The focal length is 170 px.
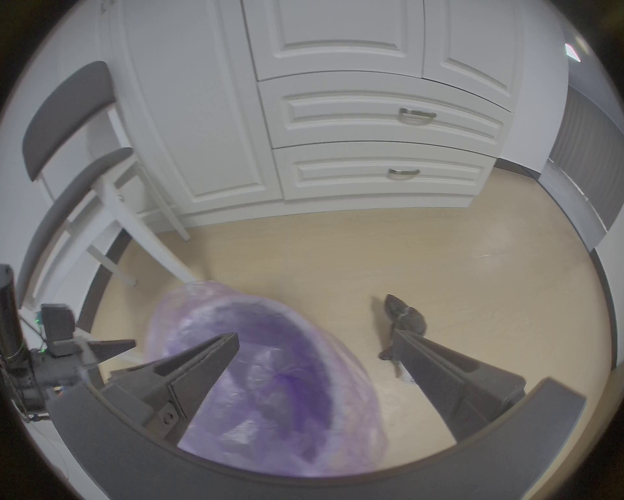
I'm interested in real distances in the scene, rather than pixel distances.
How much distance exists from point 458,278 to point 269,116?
0.696 metres

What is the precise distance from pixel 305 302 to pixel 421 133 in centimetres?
56.9

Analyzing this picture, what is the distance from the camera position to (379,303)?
40.5 cm

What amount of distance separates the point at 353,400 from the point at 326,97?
0.534m

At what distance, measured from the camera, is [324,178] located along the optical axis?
0.505 metres

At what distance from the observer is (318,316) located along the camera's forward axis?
0.404 m

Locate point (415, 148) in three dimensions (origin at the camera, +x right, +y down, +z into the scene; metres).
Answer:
(0.306, -0.300, 0.400)

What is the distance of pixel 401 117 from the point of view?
33.4cm

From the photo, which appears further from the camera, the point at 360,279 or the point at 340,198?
the point at 340,198

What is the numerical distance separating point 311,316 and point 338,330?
0.243 feet

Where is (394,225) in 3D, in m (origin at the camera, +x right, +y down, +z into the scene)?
(0.292, -0.089, 0.558)

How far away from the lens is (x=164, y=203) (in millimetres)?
475

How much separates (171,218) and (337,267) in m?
0.635

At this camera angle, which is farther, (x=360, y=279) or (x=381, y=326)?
(x=360, y=279)

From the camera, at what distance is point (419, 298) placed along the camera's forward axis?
395 millimetres

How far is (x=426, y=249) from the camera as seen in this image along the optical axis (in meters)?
0.485

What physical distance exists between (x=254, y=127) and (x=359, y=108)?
0.893 feet

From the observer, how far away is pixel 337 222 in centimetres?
59.2

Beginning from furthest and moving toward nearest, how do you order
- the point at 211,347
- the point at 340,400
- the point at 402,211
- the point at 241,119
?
the point at 402,211
the point at 241,119
the point at 340,400
the point at 211,347

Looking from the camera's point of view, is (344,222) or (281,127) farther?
(344,222)

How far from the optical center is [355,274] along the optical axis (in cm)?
46.2

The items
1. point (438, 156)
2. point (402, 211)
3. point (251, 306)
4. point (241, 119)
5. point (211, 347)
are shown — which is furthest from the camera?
point (402, 211)

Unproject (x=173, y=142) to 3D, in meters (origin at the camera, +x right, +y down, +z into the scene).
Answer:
(-0.416, -0.323, 0.360)
